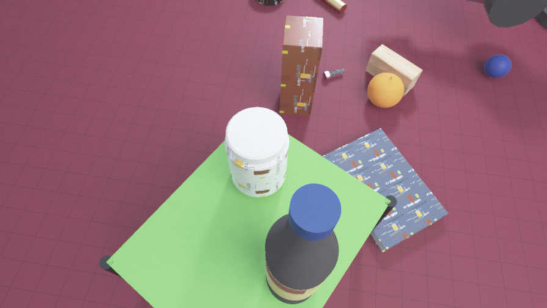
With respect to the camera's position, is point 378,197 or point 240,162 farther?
point 378,197

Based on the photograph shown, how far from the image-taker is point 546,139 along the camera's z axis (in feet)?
2.369

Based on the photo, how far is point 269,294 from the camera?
39.5 cm

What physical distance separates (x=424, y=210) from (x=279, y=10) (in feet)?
1.960

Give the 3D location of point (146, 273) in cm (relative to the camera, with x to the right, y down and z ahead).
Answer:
(-14.7, 13.8, 40.4)

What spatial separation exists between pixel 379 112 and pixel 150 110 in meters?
0.487

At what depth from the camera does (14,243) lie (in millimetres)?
607

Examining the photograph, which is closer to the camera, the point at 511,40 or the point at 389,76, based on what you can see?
the point at 389,76

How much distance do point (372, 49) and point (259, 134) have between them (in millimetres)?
575

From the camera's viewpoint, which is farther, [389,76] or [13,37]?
[13,37]

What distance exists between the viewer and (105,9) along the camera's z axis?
89.1 centimetres

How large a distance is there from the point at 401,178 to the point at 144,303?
1.621 ft

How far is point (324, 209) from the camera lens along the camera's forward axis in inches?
7.92

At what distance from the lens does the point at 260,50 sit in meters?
0.830

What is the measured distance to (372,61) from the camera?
770mm

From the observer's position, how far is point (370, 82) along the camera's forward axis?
2.385 feet

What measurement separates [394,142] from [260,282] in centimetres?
44.0

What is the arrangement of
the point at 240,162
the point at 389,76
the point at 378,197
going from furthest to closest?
the point at 389,76, the point at 378,197, the point at 240,162

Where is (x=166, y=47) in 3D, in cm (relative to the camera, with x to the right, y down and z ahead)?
(-25.3, -25.3, 83.1)

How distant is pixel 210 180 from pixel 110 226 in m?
0.280

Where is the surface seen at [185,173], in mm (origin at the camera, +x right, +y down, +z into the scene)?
(-169, 37, 675)

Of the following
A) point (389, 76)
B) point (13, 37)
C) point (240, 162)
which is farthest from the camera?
point (13, 37)

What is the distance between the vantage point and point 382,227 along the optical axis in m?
0.606
